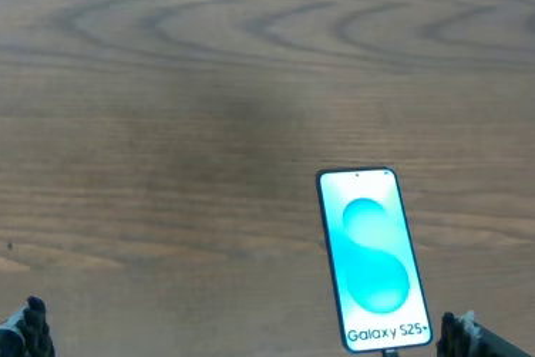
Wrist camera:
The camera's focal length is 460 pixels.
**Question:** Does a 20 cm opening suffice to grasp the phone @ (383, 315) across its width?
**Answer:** Yes.

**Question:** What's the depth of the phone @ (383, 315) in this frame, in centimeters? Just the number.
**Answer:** 37.9

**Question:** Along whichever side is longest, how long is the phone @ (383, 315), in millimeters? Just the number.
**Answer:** 156

